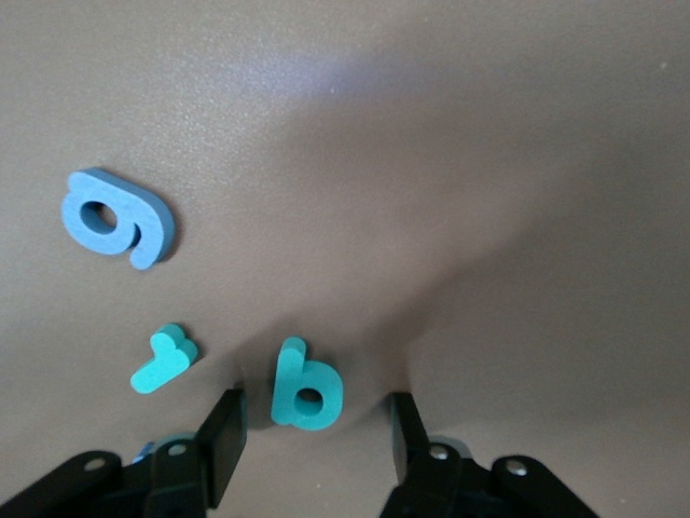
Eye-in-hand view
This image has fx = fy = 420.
From where the picture was taken, the spot at <646, 291> is about 13 cm away.
From where the picture was taken, the spot at <26, 449> is about 17 cm away.
From where the picture was taken, the spot at <601, 40> is about 11 cm away.
From where the picture was taken, the spot at <391, 303> is about 14 cm away.
From where the picture was taken, the spot at <642, 93> is about 12 cm away.
